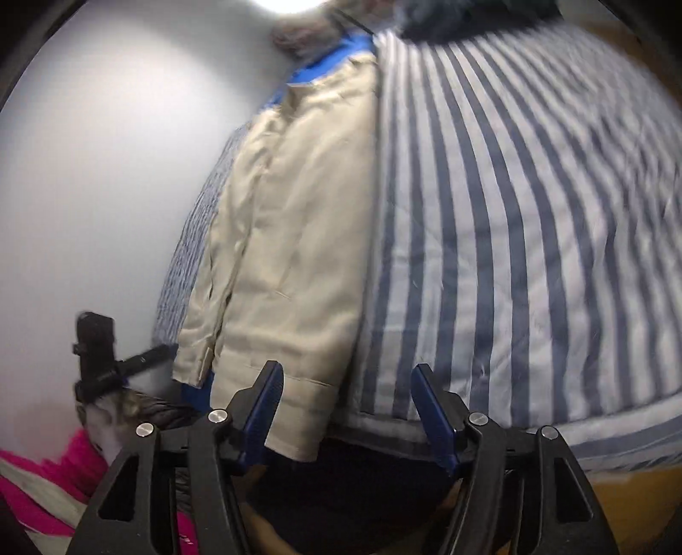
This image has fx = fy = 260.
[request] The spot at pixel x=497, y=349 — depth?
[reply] Roughly 12.1 cm
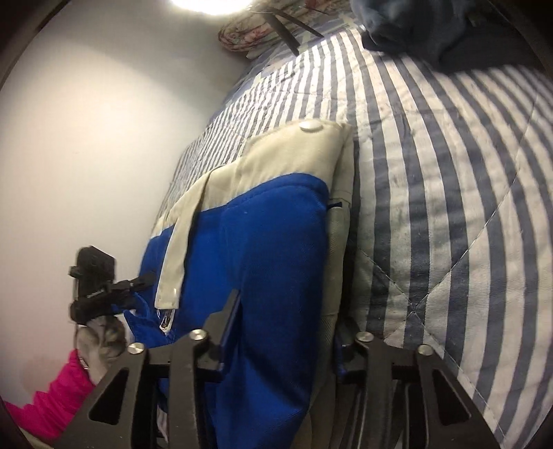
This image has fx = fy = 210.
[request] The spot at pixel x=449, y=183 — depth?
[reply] Roughly 8.5 cm
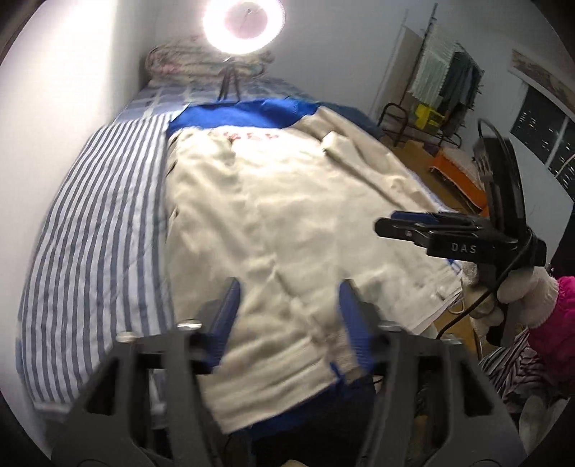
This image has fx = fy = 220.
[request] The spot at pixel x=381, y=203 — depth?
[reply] Roughly 39.6 cm
